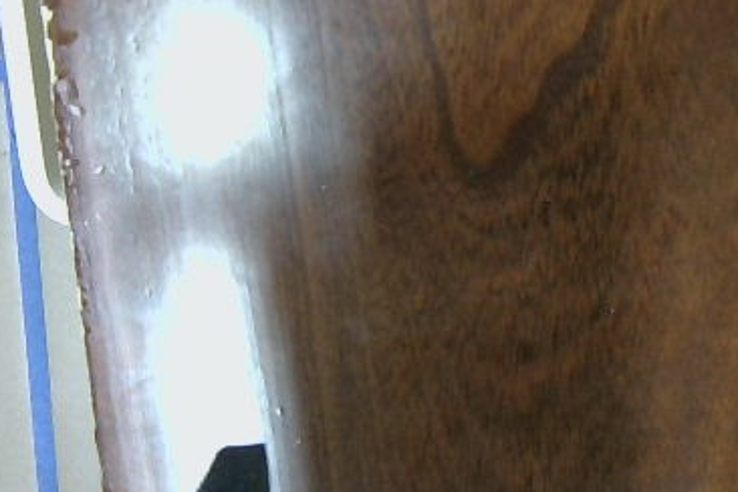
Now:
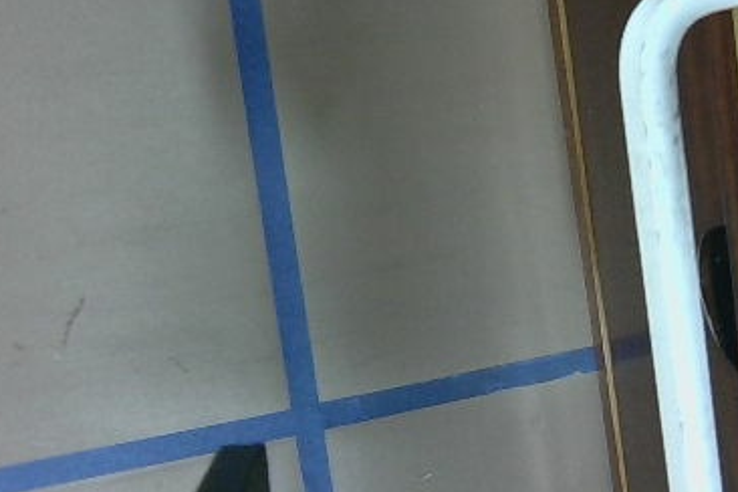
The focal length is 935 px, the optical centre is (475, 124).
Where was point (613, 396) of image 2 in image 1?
hidden
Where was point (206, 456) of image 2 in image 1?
out of view
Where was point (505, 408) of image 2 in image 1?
hidden
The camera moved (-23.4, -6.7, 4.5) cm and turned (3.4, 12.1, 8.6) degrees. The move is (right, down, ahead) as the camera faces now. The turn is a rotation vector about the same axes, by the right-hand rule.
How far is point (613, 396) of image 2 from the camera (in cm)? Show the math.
In image 1: hidden, so can't triangulate
Depth by eye ≈ 34.8 cm
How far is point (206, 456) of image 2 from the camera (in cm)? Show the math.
In image 1: out of view, so can't triangulate
Depth by eye ≈ 32.3 cm
